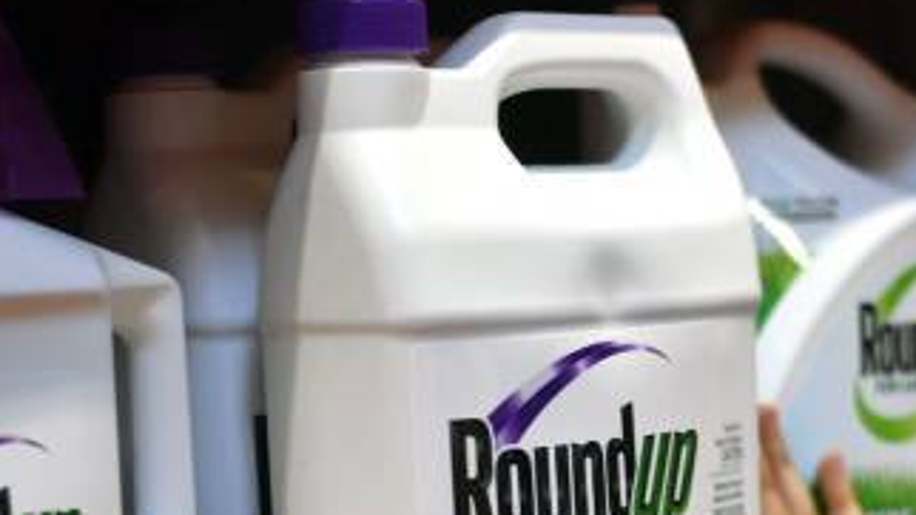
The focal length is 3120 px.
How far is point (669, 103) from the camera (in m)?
1.072
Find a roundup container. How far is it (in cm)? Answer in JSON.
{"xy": [527, 419], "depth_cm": 101.3}
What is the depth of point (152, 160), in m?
1.059
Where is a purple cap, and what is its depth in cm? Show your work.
Location: (362, 27)
Endpoints: (300, 27), (428, 24)
Span in pixels = sqrt((428 - 300)**2 + (27 - 24)**2) = 128 px
Physical span ~ 4.1 cm
Distance from the camera = focal length * physical span / span in pixels = 3120 * 4.1 / 128 = 99.9 cm
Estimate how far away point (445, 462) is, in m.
1.000
